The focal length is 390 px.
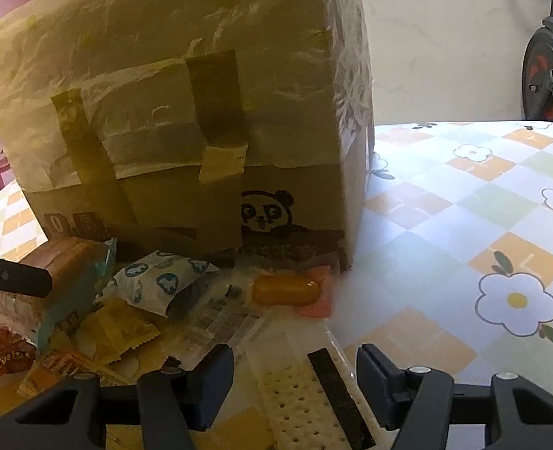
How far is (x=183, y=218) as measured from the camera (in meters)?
0.269

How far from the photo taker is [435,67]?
4.801 ft

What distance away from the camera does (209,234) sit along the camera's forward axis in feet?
0.890

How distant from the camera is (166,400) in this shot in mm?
77

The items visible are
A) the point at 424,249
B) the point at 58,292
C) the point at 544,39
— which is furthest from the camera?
the point at 544,39

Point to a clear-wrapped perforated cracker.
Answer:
(301, 418)

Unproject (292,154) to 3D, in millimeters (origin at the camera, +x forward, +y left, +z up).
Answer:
(219, -9, 39)

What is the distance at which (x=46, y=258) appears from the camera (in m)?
0.261

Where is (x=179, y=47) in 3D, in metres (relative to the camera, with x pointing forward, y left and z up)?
(0.196, 0.053, 0.097)

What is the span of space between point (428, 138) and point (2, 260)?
1.382 feet

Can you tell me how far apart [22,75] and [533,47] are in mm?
1539

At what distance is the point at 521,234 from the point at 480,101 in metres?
1.506

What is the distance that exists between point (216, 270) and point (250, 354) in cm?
8.1

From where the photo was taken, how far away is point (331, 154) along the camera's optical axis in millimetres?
214

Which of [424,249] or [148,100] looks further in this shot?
[424,249]

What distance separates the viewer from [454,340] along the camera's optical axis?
0.658ft

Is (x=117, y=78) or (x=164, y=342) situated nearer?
(x=117, y=78)

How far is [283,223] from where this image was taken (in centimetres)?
25.0
